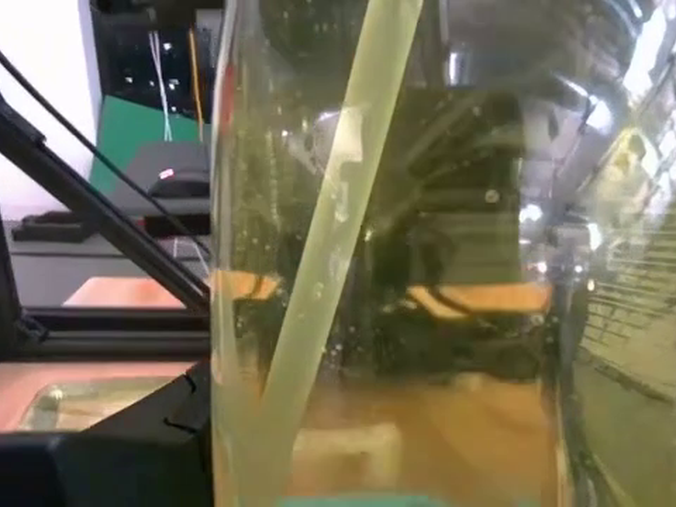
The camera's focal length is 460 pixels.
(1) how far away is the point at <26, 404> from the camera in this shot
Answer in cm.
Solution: 38.2
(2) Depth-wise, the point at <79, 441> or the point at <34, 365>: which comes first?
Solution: point at <79, 441>
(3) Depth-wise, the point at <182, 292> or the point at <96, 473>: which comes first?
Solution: point at <96, 473>
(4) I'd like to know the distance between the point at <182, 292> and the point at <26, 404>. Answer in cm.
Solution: 14.8
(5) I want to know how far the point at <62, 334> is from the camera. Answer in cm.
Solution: 47.2
